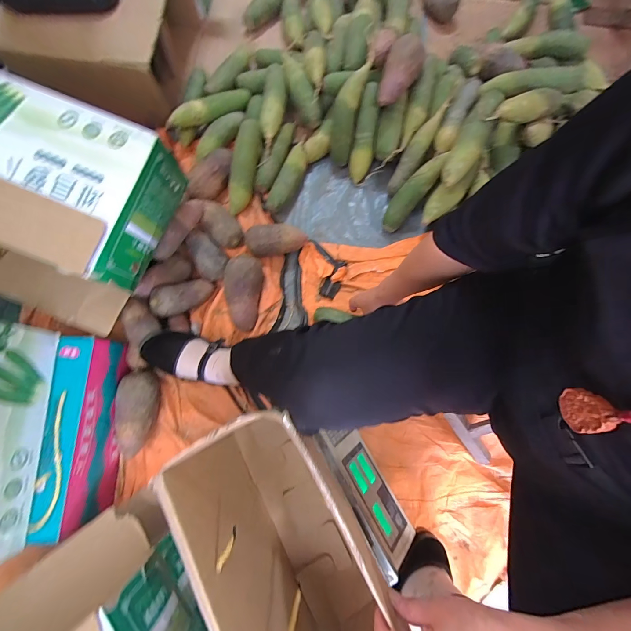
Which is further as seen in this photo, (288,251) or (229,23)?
(229,23)

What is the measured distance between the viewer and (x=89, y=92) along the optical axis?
729 mm

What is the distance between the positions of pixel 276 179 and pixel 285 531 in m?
0.749

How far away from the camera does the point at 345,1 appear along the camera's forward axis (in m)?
0.905

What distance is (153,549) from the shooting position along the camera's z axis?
19.44 inches

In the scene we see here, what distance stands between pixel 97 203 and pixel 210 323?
1.037ft

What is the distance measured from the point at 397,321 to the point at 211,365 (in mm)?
400

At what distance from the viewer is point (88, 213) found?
1.600ft

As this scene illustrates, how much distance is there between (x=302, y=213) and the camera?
79.1 cm

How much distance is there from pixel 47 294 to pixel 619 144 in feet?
2.720

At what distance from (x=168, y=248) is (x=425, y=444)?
690mm

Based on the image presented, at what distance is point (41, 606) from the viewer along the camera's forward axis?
0.461m

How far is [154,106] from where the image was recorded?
75.2 cm

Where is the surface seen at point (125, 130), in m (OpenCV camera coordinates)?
(-0.312, -0.304, 0.506)

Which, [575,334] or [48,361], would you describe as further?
[48,361]

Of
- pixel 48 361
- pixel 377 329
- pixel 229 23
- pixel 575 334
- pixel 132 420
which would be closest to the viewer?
pixel 575 334

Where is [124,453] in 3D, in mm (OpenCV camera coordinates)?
(-371, 269, 599)

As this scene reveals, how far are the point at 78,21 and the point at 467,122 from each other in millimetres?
870

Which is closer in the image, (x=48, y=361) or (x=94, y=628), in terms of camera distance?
(x=94, y=628)

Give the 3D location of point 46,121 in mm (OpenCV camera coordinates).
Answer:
(-437, -314, 501)

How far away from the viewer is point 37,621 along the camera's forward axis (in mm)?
455

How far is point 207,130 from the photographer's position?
0.784 meters

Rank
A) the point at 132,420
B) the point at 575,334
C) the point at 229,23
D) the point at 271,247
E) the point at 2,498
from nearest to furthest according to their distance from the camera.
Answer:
the point at 575,334 < the point at 2,498 < the point at 132,420 < the point at 271,247 < the point at 229,23
